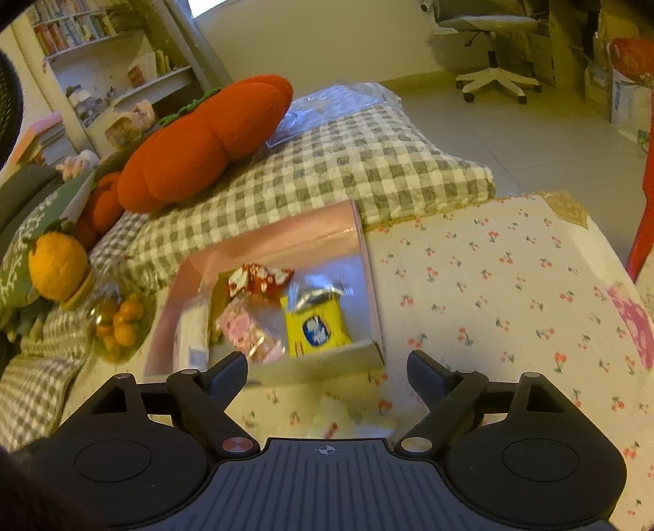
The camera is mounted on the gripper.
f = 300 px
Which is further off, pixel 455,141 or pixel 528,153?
I think pixel 455,141.
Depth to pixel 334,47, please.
1623 mm or so.
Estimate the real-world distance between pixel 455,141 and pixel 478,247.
Estimated: 1106 mm.
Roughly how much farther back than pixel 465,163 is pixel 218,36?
1198 mm farther.
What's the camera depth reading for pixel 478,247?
299 mm from the camera.
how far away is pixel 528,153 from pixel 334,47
Just about 1481 mm.
